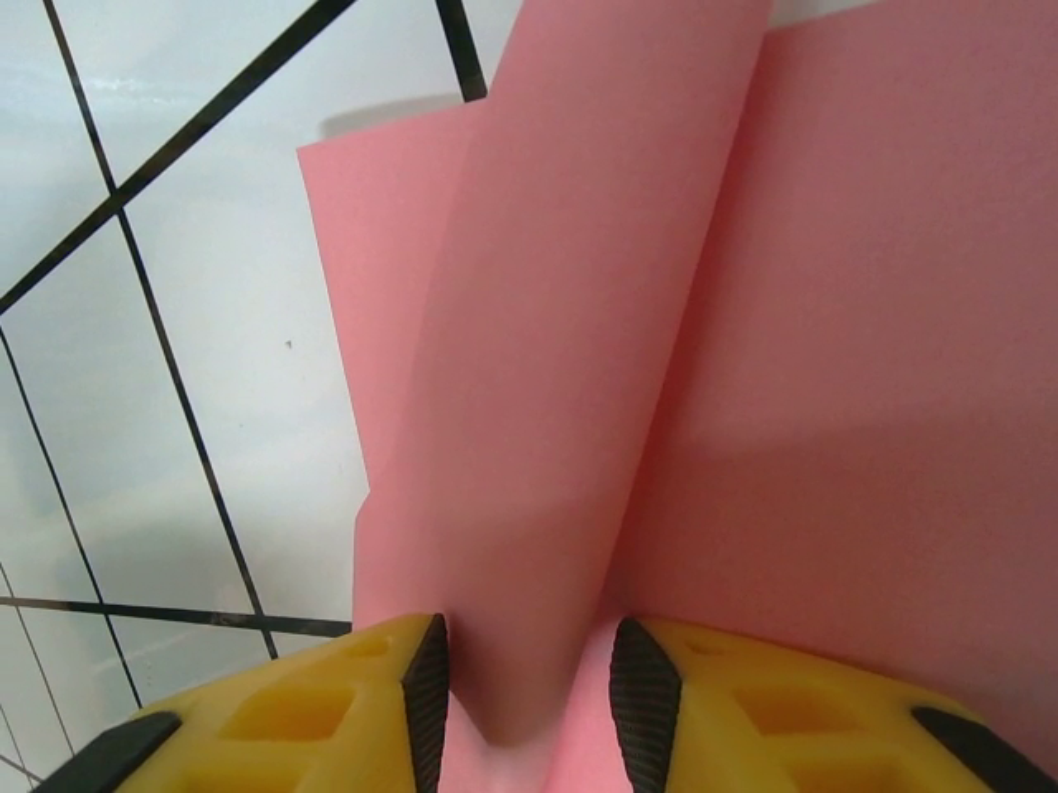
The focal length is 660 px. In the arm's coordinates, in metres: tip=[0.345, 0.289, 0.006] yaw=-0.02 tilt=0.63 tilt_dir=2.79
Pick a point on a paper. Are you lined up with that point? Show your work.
Paper: pixel (546, 331)
Where the gripper would land if lowered straight down: (542, 644)
Gap right in the picture ≈ 0.004 m
Gap up in the picture ≈ 0.046 m
Picture right, in the arm's axes = (cos(yaw), sin(yaw)) = (cos(-0.02), sin(-0.02)) = (1.000, -0.020)
Picture up, in the arm's axes = (-sin(yaw), cos(yaw)) = (0.020, 1.000)
Move = gap right × picture right + gap up × picture up = 0.004 × (1.000, -0.020) + 0.046 × (0.020, 1.000) = (0.005, 0.046) m
New position = tip + move = (0.345, 0.289) + (0.005, 0.046) = (0.350, 0.335) m
Length of the move = √(0.005² + 0.046²) = 0.046 m
Lined up (within 0.02 m)? 0.046 ≥ 0.02, so no
